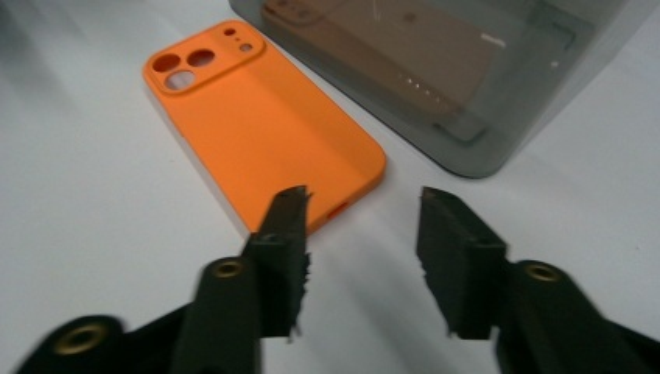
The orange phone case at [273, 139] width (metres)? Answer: Approximately 0.072m
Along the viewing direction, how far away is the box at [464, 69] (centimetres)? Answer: Approximately 20.5cm
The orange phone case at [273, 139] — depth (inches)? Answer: Approximately 6.7in
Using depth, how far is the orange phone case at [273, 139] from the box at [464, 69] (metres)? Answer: Approximately 0.125m
